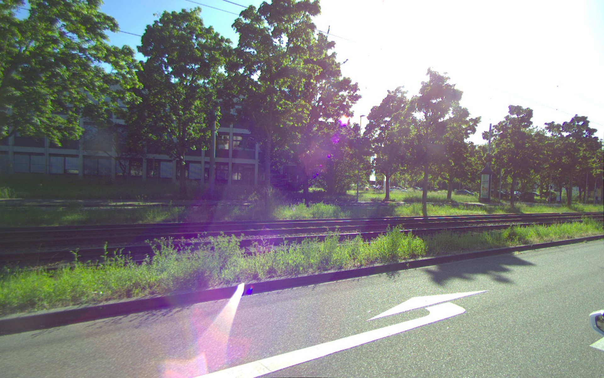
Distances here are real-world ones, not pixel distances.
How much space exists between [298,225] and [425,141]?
12.7 meters

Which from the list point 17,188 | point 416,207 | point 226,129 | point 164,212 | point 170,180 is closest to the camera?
point 164,212

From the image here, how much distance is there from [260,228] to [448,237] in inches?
229

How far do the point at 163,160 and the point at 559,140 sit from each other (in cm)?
4572

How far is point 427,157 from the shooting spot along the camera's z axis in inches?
757

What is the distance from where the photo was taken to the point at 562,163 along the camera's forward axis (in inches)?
1233

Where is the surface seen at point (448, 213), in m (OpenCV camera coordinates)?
(8.99, 1.33, 19.27)

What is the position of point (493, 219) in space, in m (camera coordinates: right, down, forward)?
(10.82, 1.56, 17.70)

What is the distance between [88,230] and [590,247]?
14.5 metres

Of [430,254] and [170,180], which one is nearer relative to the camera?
[430,254]

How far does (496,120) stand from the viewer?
91.6 ft

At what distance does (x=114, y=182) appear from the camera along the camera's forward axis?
31.8 meters

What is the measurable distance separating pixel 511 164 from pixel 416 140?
13.6 m

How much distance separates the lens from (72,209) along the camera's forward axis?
40.7 feet

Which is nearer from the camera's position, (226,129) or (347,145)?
(347,145)

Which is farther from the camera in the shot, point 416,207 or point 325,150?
point 325,150

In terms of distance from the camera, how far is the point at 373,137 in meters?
35.6

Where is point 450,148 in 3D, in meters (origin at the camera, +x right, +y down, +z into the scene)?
(9.48, -2.67, 20.09)

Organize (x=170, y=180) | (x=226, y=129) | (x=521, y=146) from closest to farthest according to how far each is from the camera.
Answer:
(x=521, y=146), (x=170, y=180), (x=226, y=129)

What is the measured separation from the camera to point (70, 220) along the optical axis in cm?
1031

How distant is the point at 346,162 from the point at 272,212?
93.1 feet

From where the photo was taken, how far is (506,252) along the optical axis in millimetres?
7689

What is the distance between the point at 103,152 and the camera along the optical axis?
127 feet
